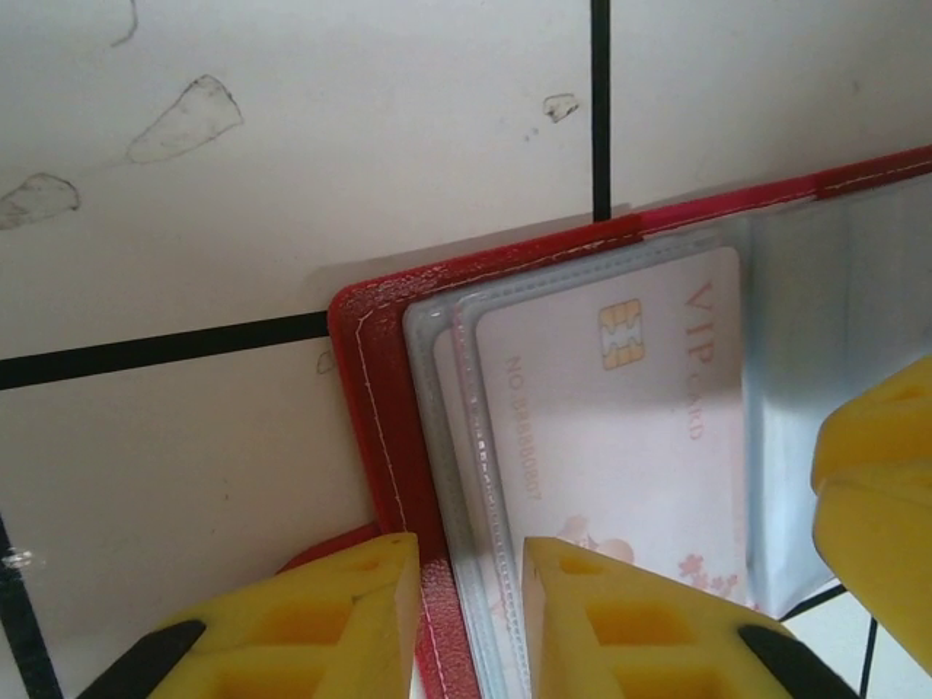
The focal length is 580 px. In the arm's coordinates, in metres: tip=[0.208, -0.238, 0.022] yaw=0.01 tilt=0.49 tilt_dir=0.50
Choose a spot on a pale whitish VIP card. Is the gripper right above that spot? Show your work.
Pale whitish VIP card: at (613, 374)
Where the gripper would land: (457, 544)
Error right in the image ≈ 0.030 m
Error up in the image ≈ 0.027 m
Image right, in the arm's axes = (cos(yaw), sin(yaw)) = (cos(0.01), sin(0.01)) = (1.000, 0.010)
Image up, in the arm's axes = (-sin(yaw), cos(yaw)) = (-0.010, 1.000)
Move = error right * image right + error up * image up = 0.030 * (1.000, 0.010) + 0.027 * (-0.010, 1.000) = (0.030, 0.027) m
New position = tip + move = (0.208, -0.238) + (0.030, 0.027) = (0.238, -0.211) m
Length of the move = sqrt(0.030^2 + 0.027^2) = 0.040 m
Lined up (within 0.02 m)? 0.040 >= 0.02, so no
